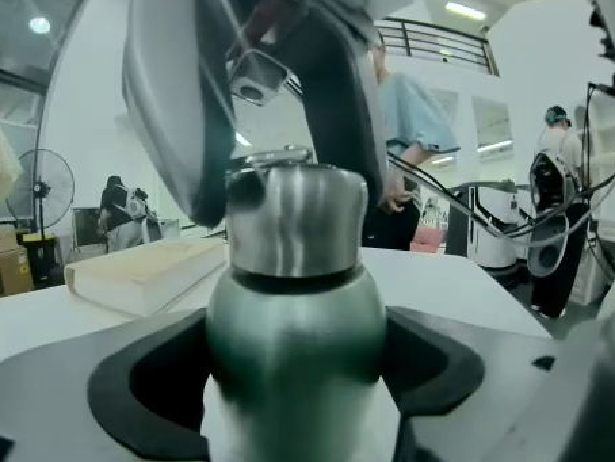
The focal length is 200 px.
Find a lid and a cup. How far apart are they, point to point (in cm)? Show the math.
Lid: at (297, 222), depth ≈ 6.4 cm
Cup: at (294, 331), depth ≈ 6.3 cm
Gap in the image plane ≈ 3.7 cm
Depth gap = 6.4 − 6.3 = 0.1 cm
Total distance = √(gap in the image plane² + depth gap²) = √(3.7² + 0.1²) = 3.7 cm
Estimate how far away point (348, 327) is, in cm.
6.7
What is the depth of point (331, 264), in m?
0.07
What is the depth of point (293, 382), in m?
0.06
